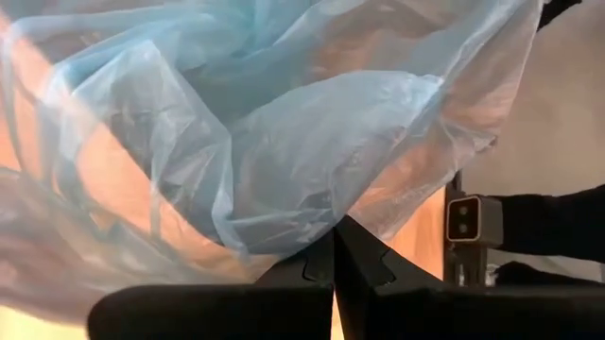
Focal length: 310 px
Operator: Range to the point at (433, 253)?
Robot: About 319 millimetres.
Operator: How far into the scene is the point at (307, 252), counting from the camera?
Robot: About 72 millimetres.
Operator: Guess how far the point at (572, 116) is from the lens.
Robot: About 1405 millimetres.
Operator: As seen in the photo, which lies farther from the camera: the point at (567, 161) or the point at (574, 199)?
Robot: The point at (567, 161).
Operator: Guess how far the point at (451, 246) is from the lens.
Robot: About 317 millimetres.
